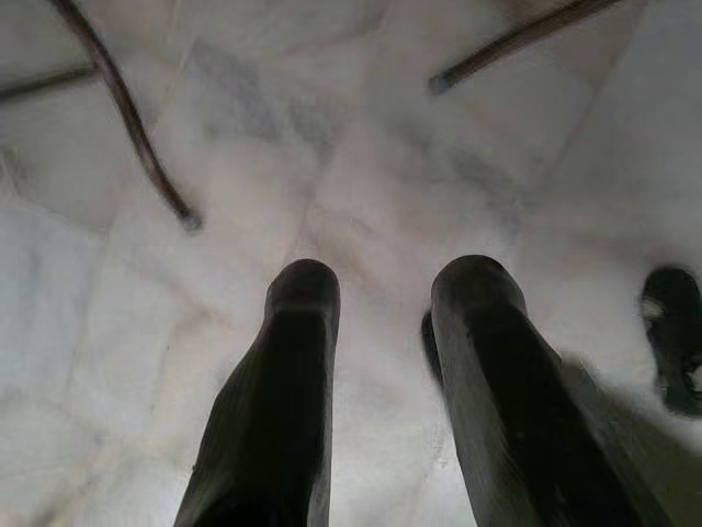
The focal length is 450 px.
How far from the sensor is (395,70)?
61.7cm

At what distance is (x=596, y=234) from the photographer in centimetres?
58.7

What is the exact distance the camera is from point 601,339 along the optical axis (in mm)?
587

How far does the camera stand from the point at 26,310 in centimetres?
69.5

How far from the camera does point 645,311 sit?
58.1 centimetres

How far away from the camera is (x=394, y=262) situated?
61.8 cm

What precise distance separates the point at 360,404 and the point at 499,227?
305 millimetres

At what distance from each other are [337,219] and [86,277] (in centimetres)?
39.2

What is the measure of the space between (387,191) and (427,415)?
30.9 centimetres

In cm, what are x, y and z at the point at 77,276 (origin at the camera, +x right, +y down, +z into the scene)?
(-42.0, 2.1, 68.2)

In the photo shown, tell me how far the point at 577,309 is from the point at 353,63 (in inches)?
17.57

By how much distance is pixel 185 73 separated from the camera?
0.653 meters

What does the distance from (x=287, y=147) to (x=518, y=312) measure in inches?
23.30

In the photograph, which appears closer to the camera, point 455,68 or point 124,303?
point 455,68

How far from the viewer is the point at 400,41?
2.022 ft

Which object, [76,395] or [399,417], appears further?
[76,395]

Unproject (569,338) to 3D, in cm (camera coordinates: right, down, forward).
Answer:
(28.1, 10.0, 59.3)

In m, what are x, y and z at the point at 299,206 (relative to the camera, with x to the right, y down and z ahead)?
(-0.077, -0.077, 0.635)

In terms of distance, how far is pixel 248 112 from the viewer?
0.643 m

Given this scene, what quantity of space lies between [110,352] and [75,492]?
0.739 feet

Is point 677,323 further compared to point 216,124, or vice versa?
point 216,124
